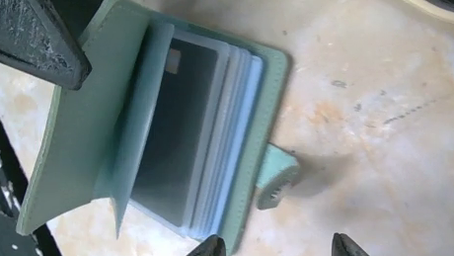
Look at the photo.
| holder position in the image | (x=177, y=132) |
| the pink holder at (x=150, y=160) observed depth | Not found |
